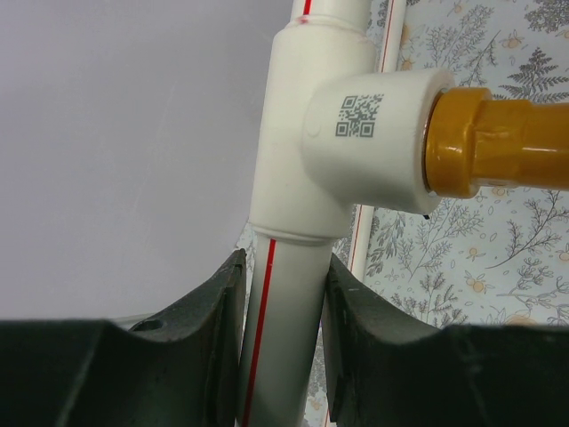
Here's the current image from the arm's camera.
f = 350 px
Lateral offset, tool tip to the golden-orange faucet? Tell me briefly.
Measured sideways from the fingers, the position of the golden-orange faucet is 5.0 centimetres right.

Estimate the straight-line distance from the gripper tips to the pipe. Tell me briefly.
Measured at the fingertips, my distance to the pipe is 4.2 centimetres.

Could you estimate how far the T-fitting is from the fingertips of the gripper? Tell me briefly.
Measured from the fingertips, the T-fitting is 7.3 centimetres away.

